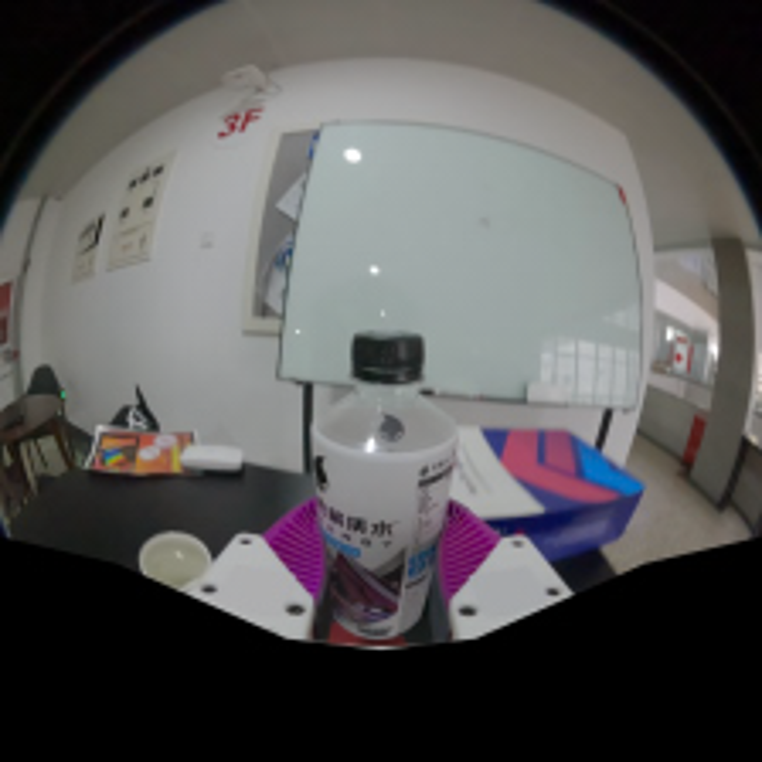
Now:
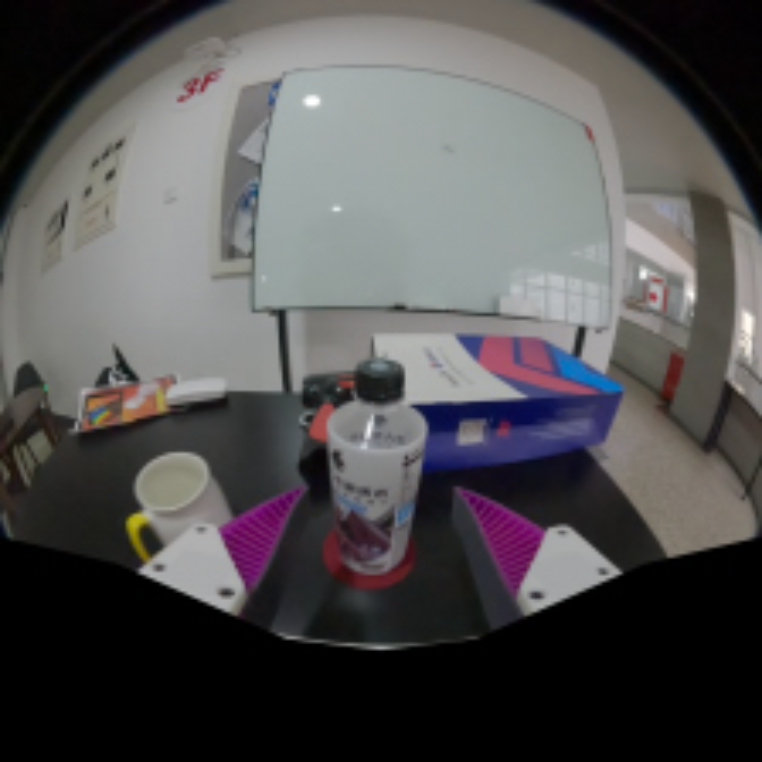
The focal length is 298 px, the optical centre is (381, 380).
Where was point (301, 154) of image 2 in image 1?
[336, 220]
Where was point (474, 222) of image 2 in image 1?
[508, 303]
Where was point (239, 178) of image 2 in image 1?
[276, 234]
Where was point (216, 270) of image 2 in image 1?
[247, 326]
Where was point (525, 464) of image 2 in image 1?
hidden
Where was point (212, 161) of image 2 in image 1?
[250, 211]
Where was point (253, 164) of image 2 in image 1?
[290, 221]
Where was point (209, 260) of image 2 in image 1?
[240, 314]
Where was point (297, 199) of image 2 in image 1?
[331, 268]
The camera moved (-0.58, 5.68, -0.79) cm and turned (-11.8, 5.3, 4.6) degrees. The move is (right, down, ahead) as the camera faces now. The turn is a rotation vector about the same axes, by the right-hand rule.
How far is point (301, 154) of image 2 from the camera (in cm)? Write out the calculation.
In image 1: (336, 220)
Lens distortion: too large to triangulate
Depth ≈ 64.0 cm
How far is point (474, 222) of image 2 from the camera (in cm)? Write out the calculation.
In image 1: (508, 303)
Lens distortion: too large to triangulate
Depth ≈ 73.7 cm
